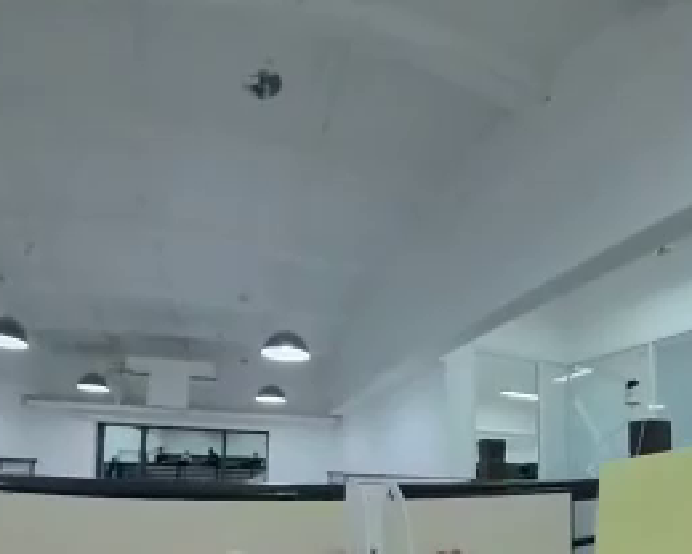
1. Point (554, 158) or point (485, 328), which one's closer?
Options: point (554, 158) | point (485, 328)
point (554, 158)
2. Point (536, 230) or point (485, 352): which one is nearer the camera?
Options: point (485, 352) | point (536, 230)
point (536, 230)
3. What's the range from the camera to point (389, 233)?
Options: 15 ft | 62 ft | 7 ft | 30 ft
15 ft
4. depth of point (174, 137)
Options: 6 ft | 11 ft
11 ft
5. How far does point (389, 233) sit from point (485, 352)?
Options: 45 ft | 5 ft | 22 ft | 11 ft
5 ft
